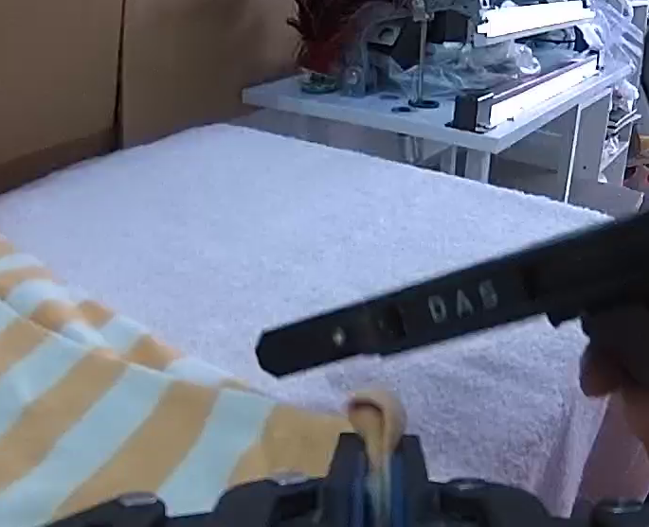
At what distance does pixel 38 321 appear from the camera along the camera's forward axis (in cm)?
31.1

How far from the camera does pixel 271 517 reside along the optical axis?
9.6 cm

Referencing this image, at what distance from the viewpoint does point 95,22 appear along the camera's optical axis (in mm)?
542

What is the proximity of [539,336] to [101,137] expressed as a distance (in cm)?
43.1

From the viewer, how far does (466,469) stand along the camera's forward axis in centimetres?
24.7

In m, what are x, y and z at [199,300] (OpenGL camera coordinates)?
(-0.064, -0.019, -0.357)

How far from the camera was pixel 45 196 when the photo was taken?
1.589 ft

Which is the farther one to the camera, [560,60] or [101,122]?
[560,60]

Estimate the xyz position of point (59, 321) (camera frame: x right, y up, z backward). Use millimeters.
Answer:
(-123, -26, -310)

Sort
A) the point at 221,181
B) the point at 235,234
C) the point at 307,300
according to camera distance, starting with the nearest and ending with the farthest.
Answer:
the point at 307,300 < the point at 235,234 < the point at 221,181

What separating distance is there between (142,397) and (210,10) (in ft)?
1.622

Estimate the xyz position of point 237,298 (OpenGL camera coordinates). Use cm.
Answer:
(-4.4, -1.8, -35.7)

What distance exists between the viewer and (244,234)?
0.430 metres

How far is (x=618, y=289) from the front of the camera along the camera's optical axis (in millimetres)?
175

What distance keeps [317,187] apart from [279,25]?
0.343 metres

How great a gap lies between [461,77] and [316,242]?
376mm

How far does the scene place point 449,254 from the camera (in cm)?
41.0

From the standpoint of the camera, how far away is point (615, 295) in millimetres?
178

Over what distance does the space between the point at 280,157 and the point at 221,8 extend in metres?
0.211

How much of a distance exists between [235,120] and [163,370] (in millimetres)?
514

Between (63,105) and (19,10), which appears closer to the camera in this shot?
(19,10)

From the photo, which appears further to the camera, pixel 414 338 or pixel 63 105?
pixel 63 105

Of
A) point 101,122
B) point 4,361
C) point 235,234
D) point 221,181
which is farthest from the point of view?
point 101,122
